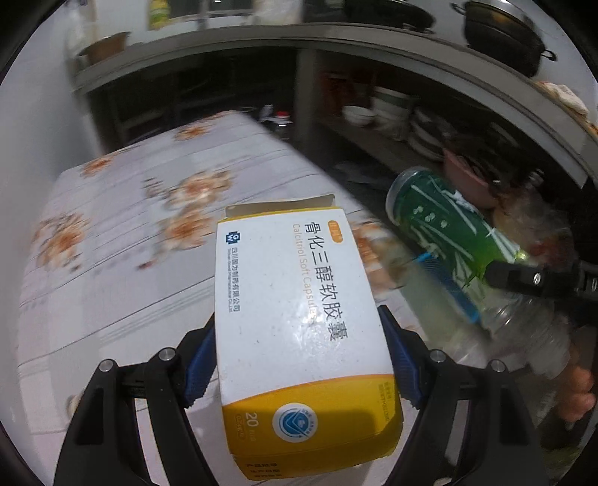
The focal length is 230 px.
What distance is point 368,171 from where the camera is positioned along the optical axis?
1.120 metres

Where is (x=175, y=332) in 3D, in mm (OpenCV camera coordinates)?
(-113, 75, 181)

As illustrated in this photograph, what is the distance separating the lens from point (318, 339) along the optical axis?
83mm

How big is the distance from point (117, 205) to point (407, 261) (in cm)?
43.6

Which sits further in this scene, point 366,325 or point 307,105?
point 307,105

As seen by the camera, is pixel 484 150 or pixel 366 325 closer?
pixel 366 325

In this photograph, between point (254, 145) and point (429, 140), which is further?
point (429, 140)

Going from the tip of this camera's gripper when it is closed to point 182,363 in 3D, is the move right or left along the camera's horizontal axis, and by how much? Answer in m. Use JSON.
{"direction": "left", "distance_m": 0.043}

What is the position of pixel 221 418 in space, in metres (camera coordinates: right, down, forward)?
(-0.061, 0.132, 0.138)

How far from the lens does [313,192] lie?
1.029ft

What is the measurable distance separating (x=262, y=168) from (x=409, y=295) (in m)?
0.284

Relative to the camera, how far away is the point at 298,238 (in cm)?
11.0

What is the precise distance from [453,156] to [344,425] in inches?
28.17

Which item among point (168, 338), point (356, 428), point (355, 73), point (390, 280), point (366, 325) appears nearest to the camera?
point (356, 428)

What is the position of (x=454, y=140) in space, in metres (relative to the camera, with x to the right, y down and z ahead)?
(0.529, -0.376, 0.580)

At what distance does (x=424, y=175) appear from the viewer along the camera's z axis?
0.176m

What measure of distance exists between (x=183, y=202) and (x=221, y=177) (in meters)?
0.073

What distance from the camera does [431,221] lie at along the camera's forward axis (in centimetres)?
16.5

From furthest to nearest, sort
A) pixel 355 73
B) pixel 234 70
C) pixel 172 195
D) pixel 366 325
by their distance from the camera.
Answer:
pixel 234 70
pixel 355 73
pixel 172 195
pixel 366 325

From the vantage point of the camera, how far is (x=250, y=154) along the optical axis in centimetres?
37.8

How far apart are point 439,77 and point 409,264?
501mm

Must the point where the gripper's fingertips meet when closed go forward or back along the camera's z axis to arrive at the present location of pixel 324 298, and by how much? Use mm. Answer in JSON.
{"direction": "back", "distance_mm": 37}

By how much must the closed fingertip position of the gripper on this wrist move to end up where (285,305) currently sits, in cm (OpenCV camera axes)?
(-0.5, -1.3, -3.9)

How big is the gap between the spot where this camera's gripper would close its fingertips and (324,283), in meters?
0.041

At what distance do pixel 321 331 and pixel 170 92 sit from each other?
1389mm

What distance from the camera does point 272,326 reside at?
8.6cm

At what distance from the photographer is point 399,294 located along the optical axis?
21.8 centimetres
